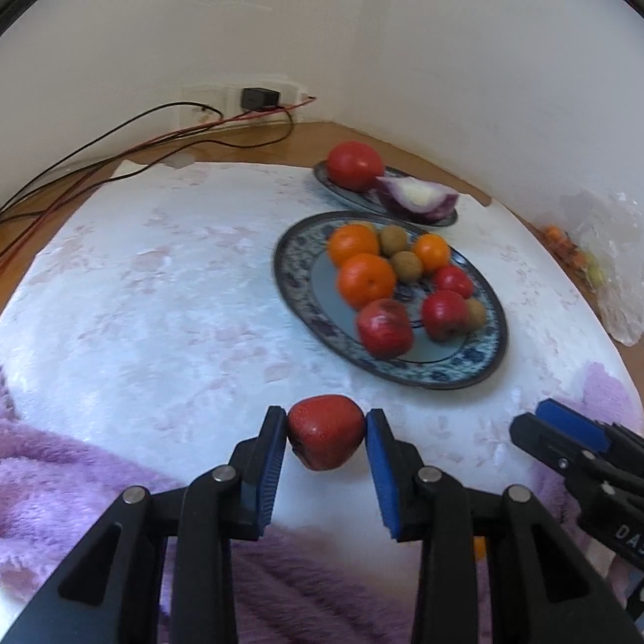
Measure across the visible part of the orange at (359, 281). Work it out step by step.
Real span ≈ 3.6 cm
Edge pixels: (337, 290), (392, 268)
Span in pixels = √((392 − 337)² + (290 − 268)²) = 59 px
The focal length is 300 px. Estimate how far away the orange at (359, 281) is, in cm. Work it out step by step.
Depth = focal length × real span ÷ span in pixels = 300 × 3.6 ÷ 59 = 18.3 cm
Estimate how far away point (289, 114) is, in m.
0.530
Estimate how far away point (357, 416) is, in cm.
11.3
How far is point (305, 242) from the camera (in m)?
0.218
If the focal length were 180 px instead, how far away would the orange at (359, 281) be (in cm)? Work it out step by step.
Depth = focal length × real span ÷ span in pixels = 180 × 3.6 ÷ 59 = 11.0 cm
